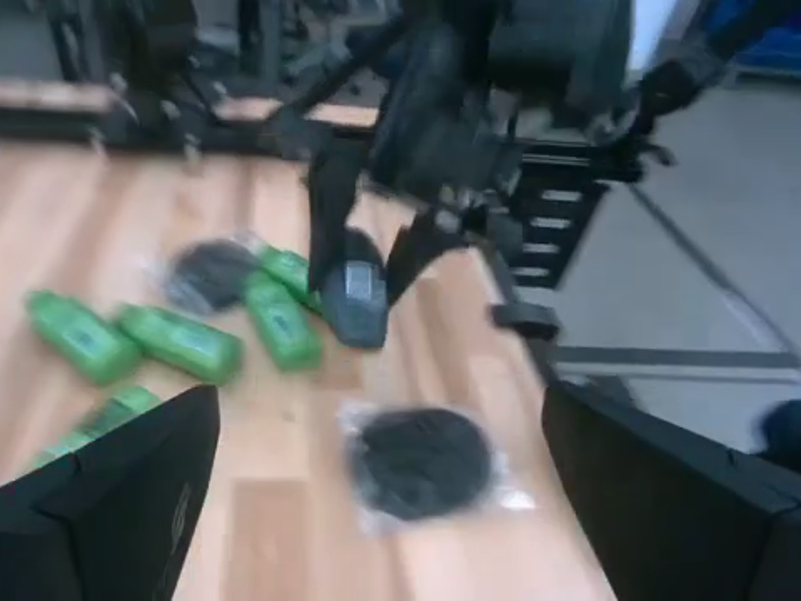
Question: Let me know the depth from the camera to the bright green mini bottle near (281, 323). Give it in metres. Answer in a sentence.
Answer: Seen from the camera, the bright green mini bottle near (281, 323) lies at a depth of 0.413 m.

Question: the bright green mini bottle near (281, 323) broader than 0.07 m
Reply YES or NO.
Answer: NO.

